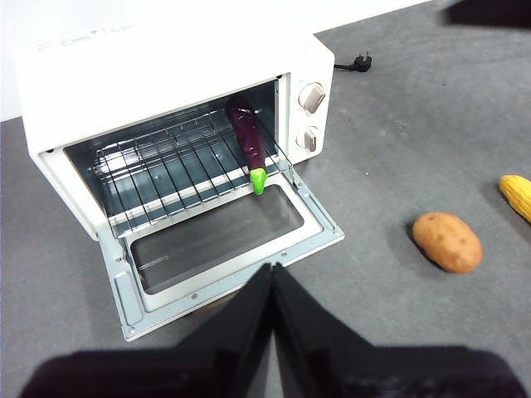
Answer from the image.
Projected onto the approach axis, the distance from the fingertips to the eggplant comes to 40.6 cm.
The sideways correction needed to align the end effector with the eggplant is 3.5 cm left.
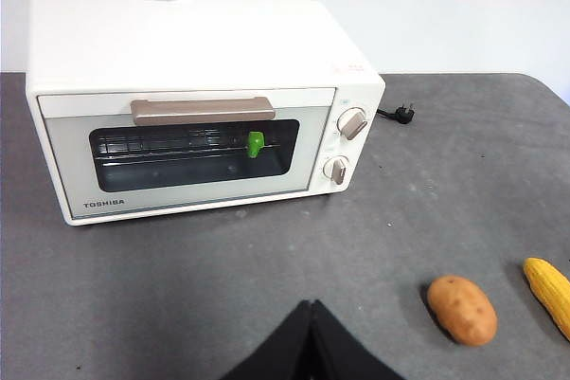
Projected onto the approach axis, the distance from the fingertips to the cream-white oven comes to 32.8 cm.
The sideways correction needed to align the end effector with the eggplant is 6.6 cm left.
